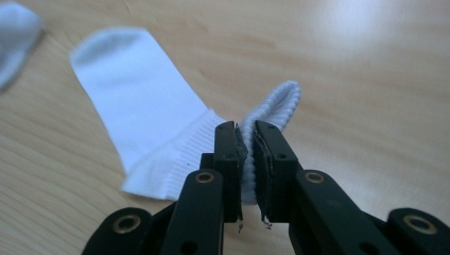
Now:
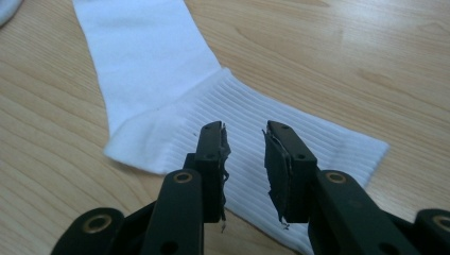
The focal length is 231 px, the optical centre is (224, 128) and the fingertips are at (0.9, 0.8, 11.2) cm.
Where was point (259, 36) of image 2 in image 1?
[220, 77]
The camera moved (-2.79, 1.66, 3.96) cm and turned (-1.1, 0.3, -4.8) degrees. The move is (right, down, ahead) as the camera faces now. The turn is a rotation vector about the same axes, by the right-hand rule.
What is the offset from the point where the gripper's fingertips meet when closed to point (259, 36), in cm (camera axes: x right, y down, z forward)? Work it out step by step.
Match in image 1: (220, 77)
Lens distortion: small
Without the rotation = (220, 77) rotated by (1.1, -0.3, 4.8) degrees = (223, 72)
Shift in x = 223 − 259 = -36 px
Pixels from centre = 223 − 224 = -1 px
Depth = (focal length × move right − pixels from centre × move ahead) ÷ shift = (231 × (-2.79) − (-1) × 3.96) ÷ (-36) = (-644.49 − (-3.96)) ÷ (-36) = -640.53 ÷ (-36) = 17.8 cm
Right of the camera = (x − centre x) × depth ÷ focal length = (259 − 224) × 17.8 ÷ 231 = 2.7 cm
Down from the camera = (y − centre y) × depth ÷ focal length = (36 − 128) × 17.8 ÷ 231 = -7.1 cm
Offset = (right, down, depth) − fingertips = (2.7, -7.1, 17.8) − (0.9, 0.8, 11.2) = (1.8, -7.9, 6.6) cm
Would closing now pinch that exact spot? no
